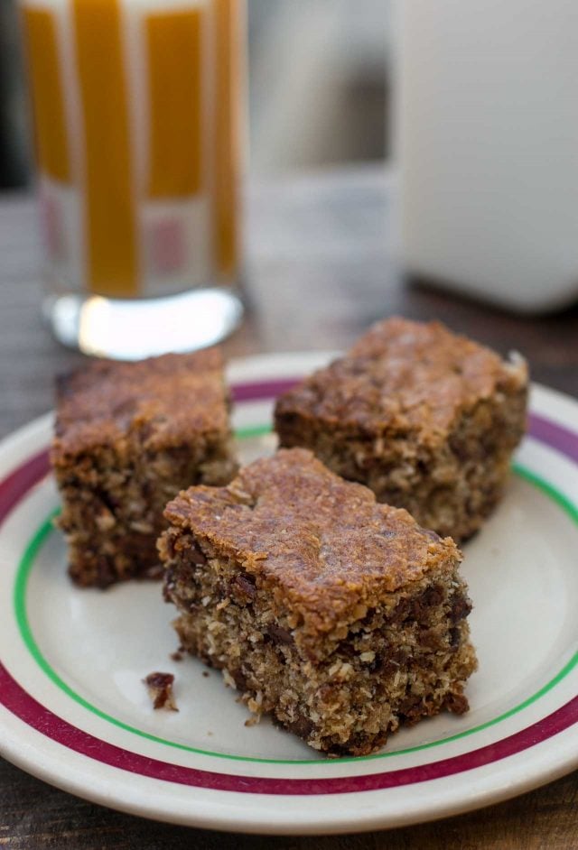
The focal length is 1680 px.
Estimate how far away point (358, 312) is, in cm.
58.3
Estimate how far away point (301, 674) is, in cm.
35.2
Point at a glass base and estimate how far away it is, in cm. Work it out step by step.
Location: (144, 322)
Endpoints: (51, 326), (241, 317)
Size in pixels = √((241 - 51)² + (326 - 317)²) = 190 px
Physical size ≈ 6.1 cm
Depth = focal length × physical size / size in pixels = 1680 × 6.1 / 190 = 53.9 cm
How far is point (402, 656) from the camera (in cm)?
35.5
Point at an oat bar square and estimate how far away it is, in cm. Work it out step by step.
Location: (319, 603)
Endpoints: (175, 500), (465, 708)
Size in pixels = √((465 - 175)² + (708 - 500)²) = 357 px
Physical size ≈ 7.6 cm
Depth = focal length × physical size / size in pixels = 1680 × 7.6 / 357 = 35.8 cm
